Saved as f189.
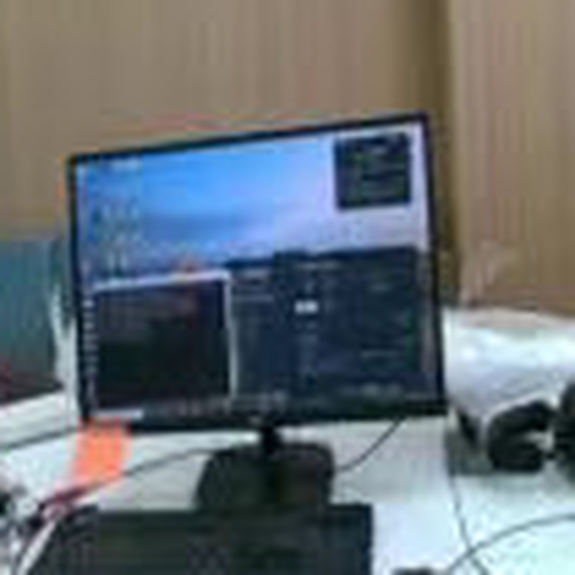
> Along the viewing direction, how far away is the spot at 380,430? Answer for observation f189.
1259 mm
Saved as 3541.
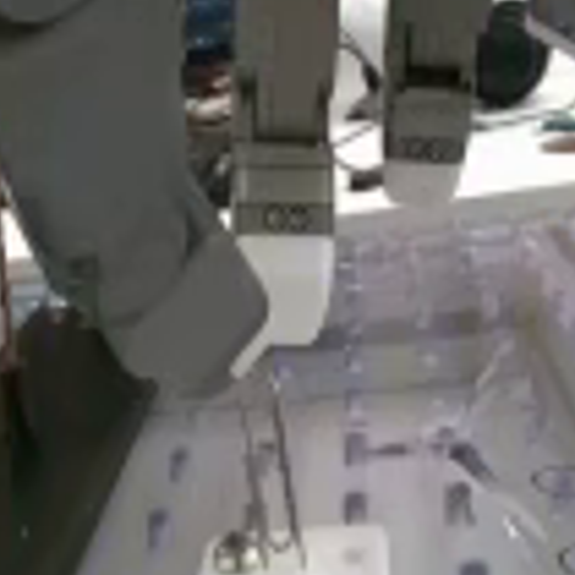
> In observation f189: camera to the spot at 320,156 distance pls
1079 mm
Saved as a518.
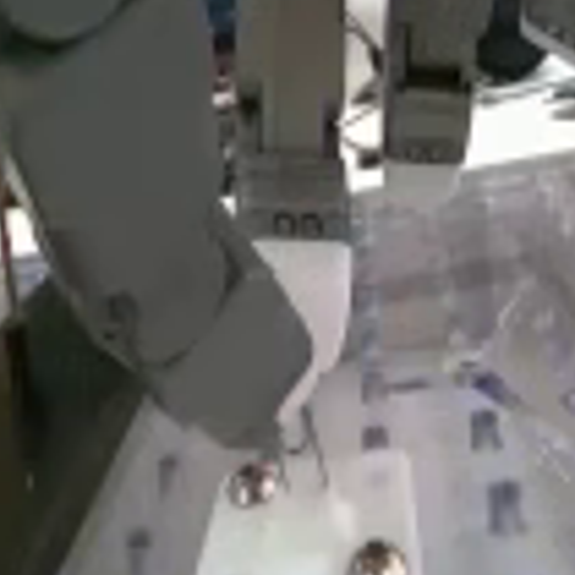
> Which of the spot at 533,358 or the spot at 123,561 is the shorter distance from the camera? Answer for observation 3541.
the spot at 123,561
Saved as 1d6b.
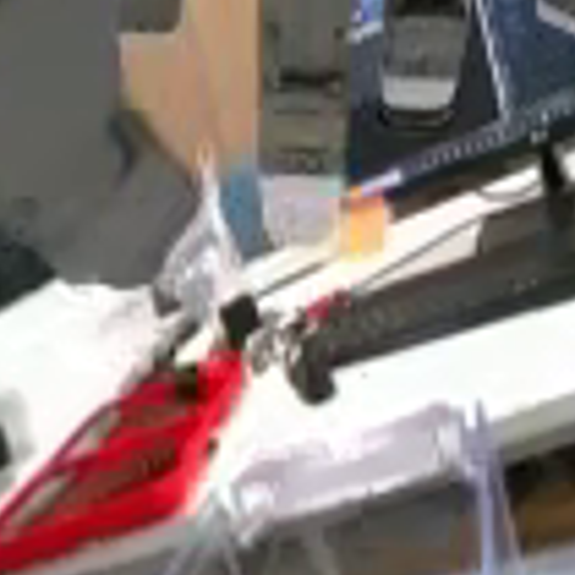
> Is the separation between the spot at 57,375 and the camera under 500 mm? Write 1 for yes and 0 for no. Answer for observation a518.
1
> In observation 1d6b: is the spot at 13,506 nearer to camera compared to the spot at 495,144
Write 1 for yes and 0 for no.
1
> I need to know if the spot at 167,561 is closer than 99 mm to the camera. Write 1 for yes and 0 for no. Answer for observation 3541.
0
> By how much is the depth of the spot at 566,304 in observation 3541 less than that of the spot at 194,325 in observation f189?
850 mm
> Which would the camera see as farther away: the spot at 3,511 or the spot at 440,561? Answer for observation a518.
the spot at 3,511
